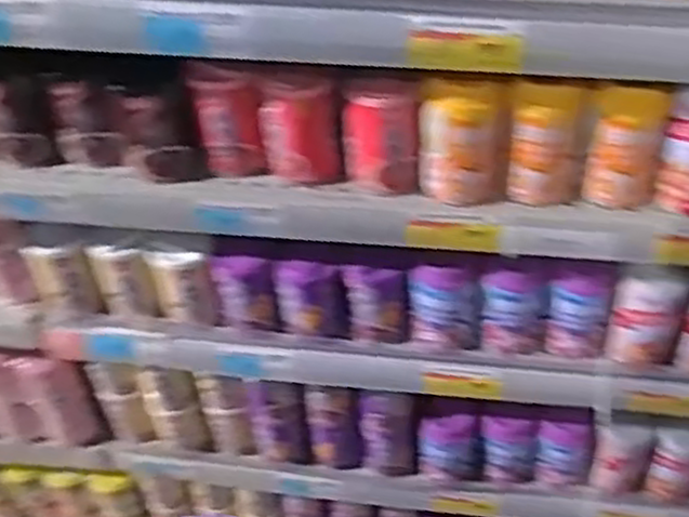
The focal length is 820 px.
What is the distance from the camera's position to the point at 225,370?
2.977 ft

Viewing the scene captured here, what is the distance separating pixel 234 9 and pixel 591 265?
0.386 m

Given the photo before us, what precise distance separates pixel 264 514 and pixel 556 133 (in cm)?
71.5

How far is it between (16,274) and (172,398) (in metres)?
0.216

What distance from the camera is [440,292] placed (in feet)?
2.587

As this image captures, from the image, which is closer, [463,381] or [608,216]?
[608,216]

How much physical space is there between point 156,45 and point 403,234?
0.816 feet

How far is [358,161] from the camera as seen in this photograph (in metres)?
0.704

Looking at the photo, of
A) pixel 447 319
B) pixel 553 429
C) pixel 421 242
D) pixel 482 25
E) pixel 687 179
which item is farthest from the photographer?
pixel 553 429

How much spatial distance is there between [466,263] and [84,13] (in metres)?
0.379

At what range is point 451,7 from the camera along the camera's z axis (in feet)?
1.820

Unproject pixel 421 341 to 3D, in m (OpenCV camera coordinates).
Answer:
(0.079, 0.083, 0.822)

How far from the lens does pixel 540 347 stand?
79.8 cm

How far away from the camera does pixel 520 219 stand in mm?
677

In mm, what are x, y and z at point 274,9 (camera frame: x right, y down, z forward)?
(-47, -175, 584)

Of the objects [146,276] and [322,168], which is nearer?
[322,168]

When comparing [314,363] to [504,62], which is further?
[314,363]

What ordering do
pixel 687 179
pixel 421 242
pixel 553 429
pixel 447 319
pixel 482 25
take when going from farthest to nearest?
pixel 553 429 > pixel 447 319 > pixel 421 242 > pixel 687 179 > pixel 482 25

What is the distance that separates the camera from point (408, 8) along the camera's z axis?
55.7cm

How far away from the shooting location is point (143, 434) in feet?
3.401

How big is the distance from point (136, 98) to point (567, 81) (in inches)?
13.73

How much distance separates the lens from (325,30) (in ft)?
1.906

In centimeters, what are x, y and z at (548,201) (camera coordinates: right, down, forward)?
(17.6, -4.9, 68.4)
